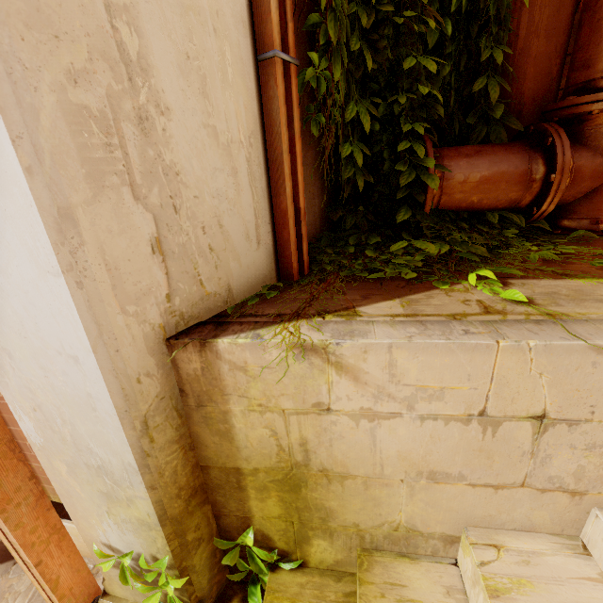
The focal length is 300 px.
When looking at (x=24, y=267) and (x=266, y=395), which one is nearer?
(x=24, y=267)

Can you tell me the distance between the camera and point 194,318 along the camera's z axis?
1307mm

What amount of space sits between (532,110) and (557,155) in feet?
2.71

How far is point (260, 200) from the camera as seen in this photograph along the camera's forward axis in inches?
60.7

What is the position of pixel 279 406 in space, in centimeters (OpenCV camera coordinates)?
(-9, 44, 125)

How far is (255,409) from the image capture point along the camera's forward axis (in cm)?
128

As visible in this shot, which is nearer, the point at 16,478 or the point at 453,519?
the point at 453,519

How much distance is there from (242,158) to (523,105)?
2607 millimetres

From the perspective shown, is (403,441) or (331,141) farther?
(331,141)

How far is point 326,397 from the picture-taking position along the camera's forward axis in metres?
1.20

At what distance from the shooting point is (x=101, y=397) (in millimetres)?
1110

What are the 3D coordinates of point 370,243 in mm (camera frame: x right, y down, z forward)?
(481, -402, 2094)

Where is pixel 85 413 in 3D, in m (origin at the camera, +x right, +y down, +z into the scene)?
(-0.84, 0.43, 1.17)

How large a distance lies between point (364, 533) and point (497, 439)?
829mm

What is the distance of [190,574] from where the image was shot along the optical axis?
5.12ft

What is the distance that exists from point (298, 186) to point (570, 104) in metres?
2.07

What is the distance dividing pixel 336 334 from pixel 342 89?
5.38ft

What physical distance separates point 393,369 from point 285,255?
2.96ft

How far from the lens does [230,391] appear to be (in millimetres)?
1257

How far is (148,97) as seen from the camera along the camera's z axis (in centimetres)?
101

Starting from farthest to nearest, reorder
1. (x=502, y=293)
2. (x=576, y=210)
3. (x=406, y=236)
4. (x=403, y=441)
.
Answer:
(x=576, y=210) > (x=406, y=236) > (x=502, y=293) > (x=403, y=441)

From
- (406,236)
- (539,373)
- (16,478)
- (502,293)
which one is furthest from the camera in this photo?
(406,236)

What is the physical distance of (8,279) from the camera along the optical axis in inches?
38.6
